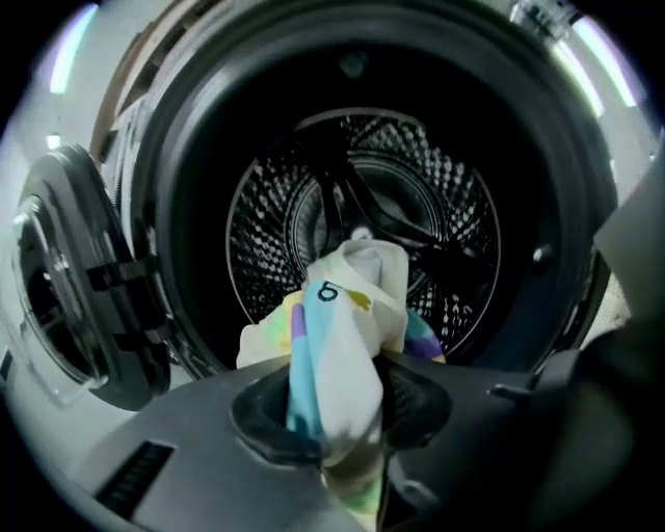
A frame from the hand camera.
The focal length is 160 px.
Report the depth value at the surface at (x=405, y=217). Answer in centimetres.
45.2 centimetres.
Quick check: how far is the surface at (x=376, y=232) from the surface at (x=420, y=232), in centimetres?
13.9 centimetres.
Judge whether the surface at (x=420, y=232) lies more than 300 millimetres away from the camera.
Yep.
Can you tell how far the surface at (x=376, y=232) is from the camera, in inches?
19.1 inches.
